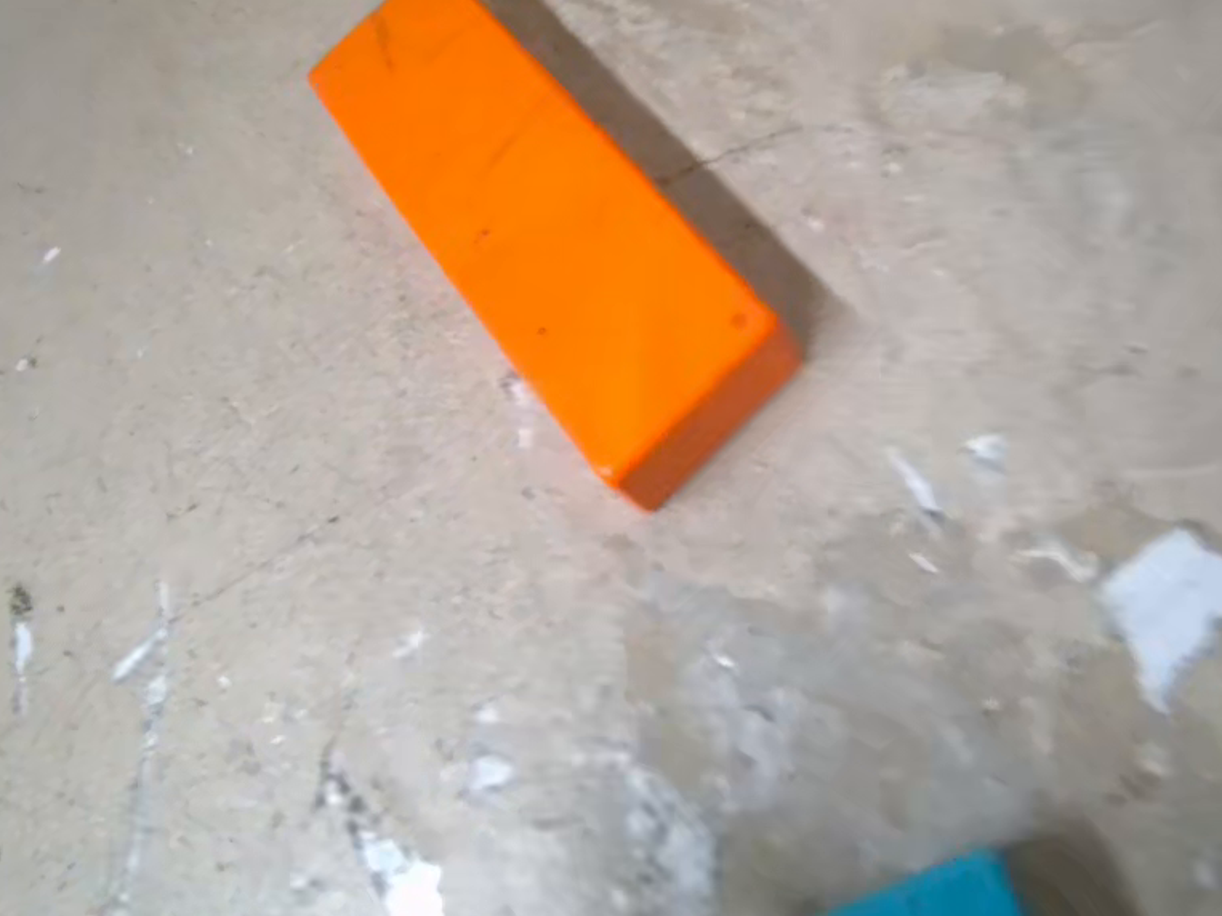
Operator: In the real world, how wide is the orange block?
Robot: I'd estimate 0.028 meters.
